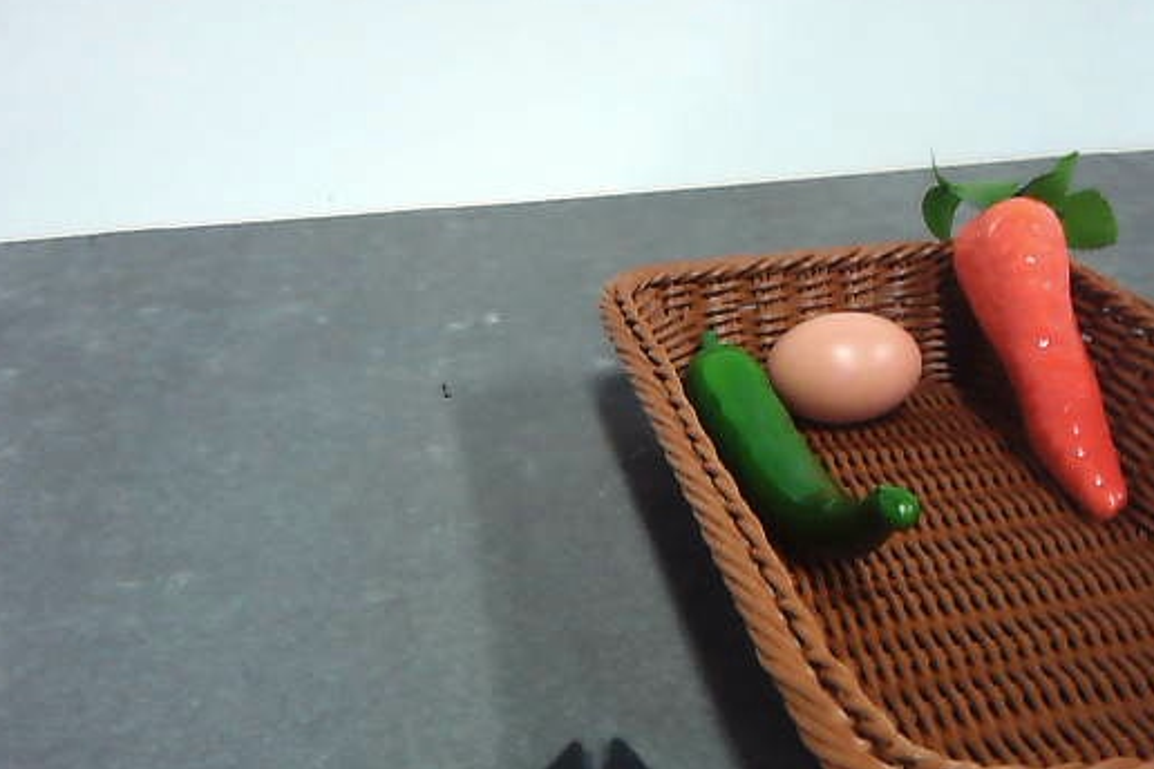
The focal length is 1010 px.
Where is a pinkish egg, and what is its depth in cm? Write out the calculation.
Position in the image: (848, 363)
Edges: (768, 367), (922, 367)
Apparent span = 922 - 768 = 154 px
Real span: about 5.9 cm
Distance from the camera = focal length * real span / apparent span = 1010 * 5.9 / 154 = 38.7 cm
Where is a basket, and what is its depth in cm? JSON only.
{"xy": [761, 635], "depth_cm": 22.8}
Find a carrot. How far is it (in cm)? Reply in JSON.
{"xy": [1041, 347], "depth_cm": 37.0}
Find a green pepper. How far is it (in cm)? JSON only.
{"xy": [781, 450], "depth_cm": 34.1}
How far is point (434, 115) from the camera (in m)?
0.67
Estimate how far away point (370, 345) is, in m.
0.51
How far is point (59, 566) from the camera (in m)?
0.36
